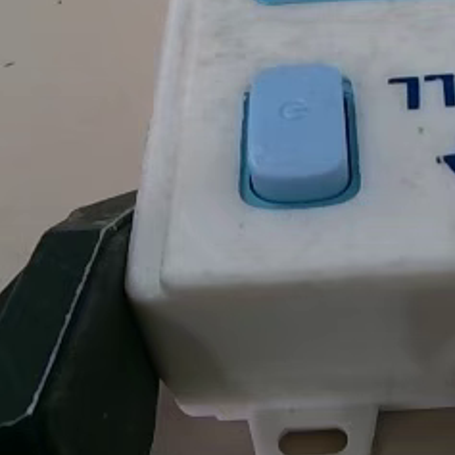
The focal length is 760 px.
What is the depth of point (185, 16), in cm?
9.9
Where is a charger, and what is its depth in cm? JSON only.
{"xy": [404, 212], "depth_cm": 7.6}
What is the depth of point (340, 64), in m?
0.091
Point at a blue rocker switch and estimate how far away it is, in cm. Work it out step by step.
Location: (296, 154)
Edges: (245, 138), (347, 130)
Span in the image = sqrt((347 - 245)**2 + (138 - 130)**2) = 102 px
True span ~ 1.1 cm
Distance = focal length * true span / span in the image = 760 * 1.1 / 102 = 8.2 cm
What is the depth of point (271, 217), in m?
0.077
